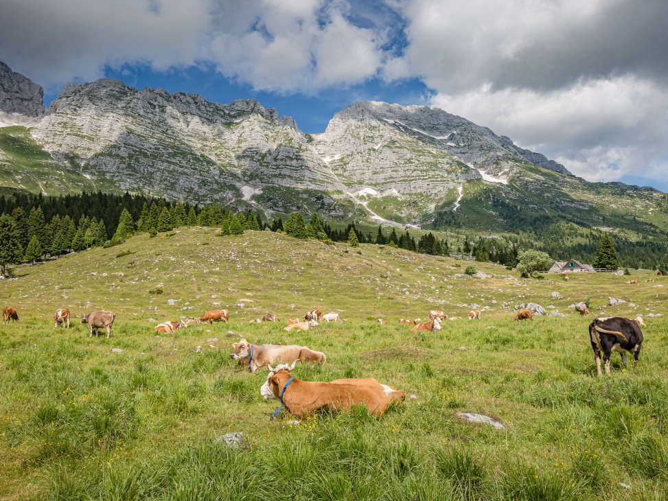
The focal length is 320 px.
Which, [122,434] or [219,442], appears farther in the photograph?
[122,434]

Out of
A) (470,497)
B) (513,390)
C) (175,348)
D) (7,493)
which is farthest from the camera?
(175,348)

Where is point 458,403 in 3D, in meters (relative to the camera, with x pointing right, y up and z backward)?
(3.02, -3.70, -7.62)

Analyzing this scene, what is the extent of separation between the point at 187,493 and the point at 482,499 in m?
3.46

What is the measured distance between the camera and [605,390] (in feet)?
25.4

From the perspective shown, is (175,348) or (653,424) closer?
(653,424)

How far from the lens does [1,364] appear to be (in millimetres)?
11226

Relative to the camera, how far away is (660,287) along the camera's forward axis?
43.9m

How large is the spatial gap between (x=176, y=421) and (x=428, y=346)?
11505 mm

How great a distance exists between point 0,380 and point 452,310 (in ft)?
138

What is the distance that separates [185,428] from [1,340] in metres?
14.6

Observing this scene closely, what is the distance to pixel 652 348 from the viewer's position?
12.3m

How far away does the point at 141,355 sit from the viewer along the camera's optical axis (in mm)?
13981

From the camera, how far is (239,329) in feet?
70.4

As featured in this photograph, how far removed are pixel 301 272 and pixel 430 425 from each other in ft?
167

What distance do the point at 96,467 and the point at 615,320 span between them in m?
14.5

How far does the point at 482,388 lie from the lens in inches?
350

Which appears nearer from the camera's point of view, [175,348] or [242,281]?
[175,348]

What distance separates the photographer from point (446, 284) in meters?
61.4

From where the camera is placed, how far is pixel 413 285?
5810 cm

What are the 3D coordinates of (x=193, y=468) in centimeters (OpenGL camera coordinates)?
(-185, -291, -442)

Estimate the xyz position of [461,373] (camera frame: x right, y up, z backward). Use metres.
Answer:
(4.31, -4.13, -10.57)

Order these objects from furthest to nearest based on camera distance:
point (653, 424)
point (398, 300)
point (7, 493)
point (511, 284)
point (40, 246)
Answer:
point (40, 246) → point (511, 284) → point (398, 300) → point (653, 424) → point (7, 493)
